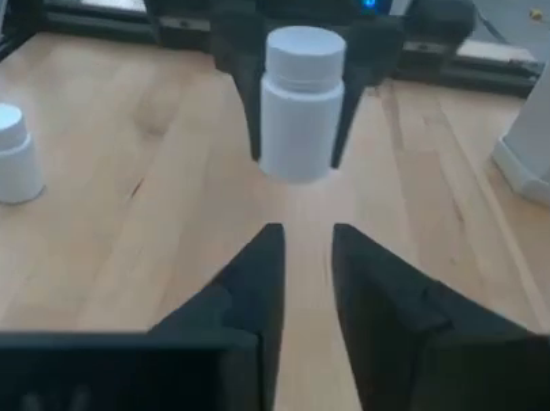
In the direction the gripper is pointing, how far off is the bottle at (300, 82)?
Around 0.103 metres.
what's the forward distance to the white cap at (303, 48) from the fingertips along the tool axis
Around 0.105 metres.
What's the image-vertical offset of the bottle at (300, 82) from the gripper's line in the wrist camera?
0.029 metres up.
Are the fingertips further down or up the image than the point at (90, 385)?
Up.
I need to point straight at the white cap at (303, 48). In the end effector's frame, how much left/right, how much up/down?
0.006 metres right / 0.043 metres up.
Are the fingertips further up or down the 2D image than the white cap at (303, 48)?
Down.
